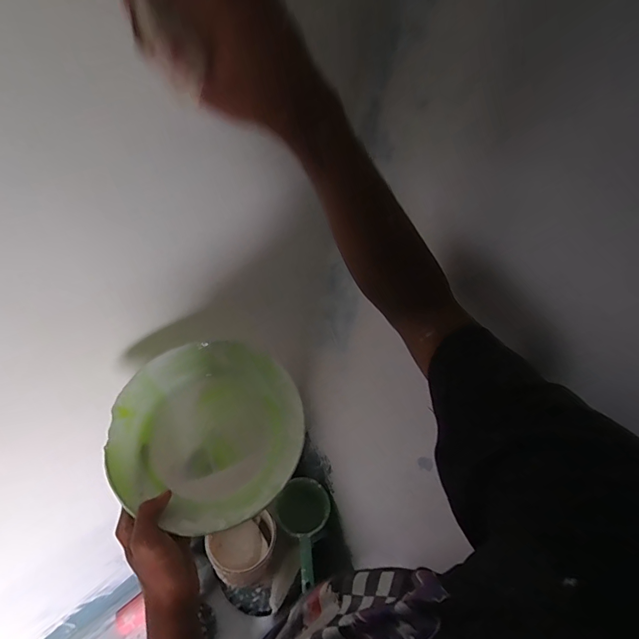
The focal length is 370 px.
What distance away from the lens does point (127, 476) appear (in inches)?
15.19

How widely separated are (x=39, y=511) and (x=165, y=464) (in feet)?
2.774

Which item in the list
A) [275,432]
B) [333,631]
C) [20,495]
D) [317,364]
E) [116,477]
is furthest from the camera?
[20,495]

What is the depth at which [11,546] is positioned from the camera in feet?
2.955

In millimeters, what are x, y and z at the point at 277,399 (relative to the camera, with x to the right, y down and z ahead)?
(-52, 101, 461)

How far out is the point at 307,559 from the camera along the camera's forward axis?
876mm

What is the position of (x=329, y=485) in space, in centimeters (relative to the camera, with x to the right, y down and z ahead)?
(2.7, 45.0, 99.2)

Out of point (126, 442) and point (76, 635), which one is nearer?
point (126, 442)

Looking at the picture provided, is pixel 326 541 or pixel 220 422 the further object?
pixel 326 541

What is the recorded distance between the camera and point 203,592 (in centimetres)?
116.9

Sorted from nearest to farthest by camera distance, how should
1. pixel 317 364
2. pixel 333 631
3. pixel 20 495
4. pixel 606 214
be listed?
pixel 606 214 < pixel 333 631 < pixel 317 364 < pixel 20 495

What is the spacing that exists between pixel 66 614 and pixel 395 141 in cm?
129.6

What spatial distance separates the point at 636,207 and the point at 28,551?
1326mm

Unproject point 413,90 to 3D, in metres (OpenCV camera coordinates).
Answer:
(0.103, -0.251, 0.402)

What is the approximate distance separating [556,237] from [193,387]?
415 millimetres

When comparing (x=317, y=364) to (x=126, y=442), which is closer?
(x=126, y=442)

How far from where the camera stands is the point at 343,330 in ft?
2.360

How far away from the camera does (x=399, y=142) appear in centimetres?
43.9

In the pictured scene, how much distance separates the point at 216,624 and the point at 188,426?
1073 millimetres

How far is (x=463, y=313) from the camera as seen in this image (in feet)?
1.169

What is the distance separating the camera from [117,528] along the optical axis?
0.365 metres

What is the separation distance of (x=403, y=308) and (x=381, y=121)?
10.06 inches

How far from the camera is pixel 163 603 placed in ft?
1.082
